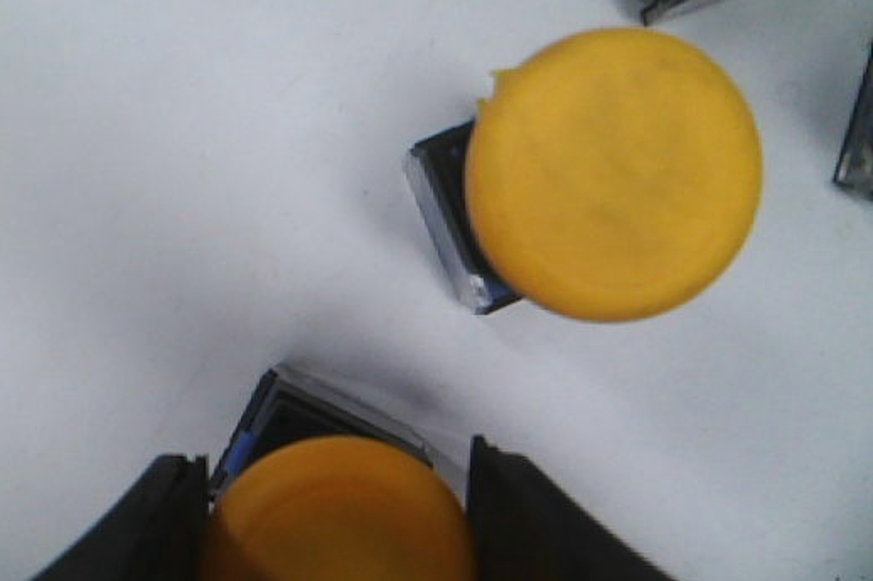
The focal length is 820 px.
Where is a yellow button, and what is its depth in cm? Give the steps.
Location: (612, 165)
Edge pixels: (465, 174), (760, 174)
Span in the image = 760 − 465 = 295 px
True span ≈ 3.8 cm
Depth = focal length × true span ÷ span in the image = 820 × 3.8 ÷ 295 = 10.6 cm
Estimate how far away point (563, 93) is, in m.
0.107
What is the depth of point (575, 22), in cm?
18.2
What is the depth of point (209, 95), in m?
0.179
